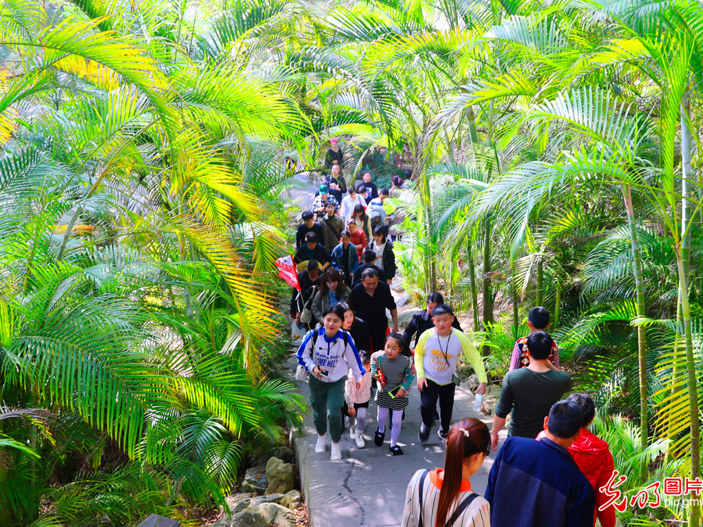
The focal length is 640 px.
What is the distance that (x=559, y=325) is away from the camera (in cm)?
730

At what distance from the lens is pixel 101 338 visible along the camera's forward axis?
3606 mm

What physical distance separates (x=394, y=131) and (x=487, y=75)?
6.62 feet

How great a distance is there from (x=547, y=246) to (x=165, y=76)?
4111mm

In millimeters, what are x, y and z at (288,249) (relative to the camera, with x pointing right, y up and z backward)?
(-942, 210, -9495)

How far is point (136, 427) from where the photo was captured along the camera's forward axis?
11.3 ft

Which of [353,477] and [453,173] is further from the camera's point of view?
[453,173]

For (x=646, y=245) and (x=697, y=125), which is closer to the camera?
(x=697, y=125)

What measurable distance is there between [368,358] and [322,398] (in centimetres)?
153

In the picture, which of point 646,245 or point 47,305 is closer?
point 47,305

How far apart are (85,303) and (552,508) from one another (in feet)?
9.45

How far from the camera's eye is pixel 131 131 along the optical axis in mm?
5426

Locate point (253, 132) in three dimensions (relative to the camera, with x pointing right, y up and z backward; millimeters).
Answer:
(-875, 1165, -5671)

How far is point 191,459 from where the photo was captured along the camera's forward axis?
5035 mm

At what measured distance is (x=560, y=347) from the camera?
590cm

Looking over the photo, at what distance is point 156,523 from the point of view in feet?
10.6

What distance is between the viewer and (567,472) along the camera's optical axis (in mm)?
2885

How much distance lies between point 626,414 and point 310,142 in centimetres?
593

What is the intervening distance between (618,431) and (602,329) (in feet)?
5.10

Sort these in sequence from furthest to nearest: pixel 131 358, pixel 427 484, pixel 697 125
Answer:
pixel 697 125 → pixel 131 358 → pixel 427 484

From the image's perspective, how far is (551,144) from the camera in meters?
6.20

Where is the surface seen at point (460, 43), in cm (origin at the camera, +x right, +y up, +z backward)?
(107, 216, -634)

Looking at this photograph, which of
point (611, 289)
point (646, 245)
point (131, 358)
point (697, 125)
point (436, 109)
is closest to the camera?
point (131, 358)
